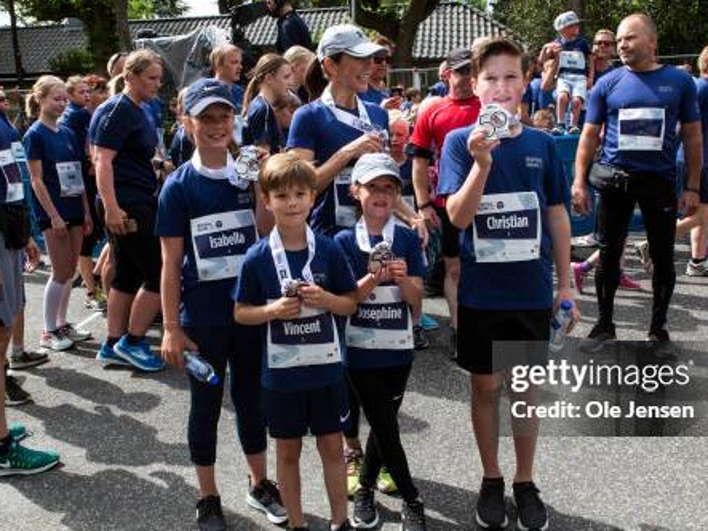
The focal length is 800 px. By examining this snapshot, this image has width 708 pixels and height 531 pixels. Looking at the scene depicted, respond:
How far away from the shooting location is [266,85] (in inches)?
199

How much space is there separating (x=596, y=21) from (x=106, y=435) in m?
30.4

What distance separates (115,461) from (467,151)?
2.40 m

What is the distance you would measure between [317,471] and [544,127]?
5.59 m

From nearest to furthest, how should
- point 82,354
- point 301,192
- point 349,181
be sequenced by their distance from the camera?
point 301,192 → point 349,181 → point 82,354

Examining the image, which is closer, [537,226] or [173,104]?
[537,226]

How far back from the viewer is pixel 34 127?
6.29 meters

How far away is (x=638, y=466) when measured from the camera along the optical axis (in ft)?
12.0

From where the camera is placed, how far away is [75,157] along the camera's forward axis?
634 centimetres

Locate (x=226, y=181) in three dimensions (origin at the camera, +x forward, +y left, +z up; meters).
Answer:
(3.20, 0.50, 0.33)

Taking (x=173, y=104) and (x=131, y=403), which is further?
(x=173, y=104)

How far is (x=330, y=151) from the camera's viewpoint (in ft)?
11.5

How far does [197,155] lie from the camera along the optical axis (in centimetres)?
320

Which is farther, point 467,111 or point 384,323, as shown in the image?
point 467,111

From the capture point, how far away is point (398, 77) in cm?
1748

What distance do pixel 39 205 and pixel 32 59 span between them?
4948cm

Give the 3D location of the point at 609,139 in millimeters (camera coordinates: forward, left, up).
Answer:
(5079, -1647, 809)

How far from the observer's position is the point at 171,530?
3352mm

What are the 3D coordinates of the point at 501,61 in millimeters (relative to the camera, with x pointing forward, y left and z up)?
(2903, -536, 743)

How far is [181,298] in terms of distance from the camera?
3.20 meters

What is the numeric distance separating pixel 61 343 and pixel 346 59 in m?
3.65

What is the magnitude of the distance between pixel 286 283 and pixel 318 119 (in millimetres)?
1027

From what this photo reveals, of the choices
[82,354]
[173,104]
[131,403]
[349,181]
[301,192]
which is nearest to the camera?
[301,192]
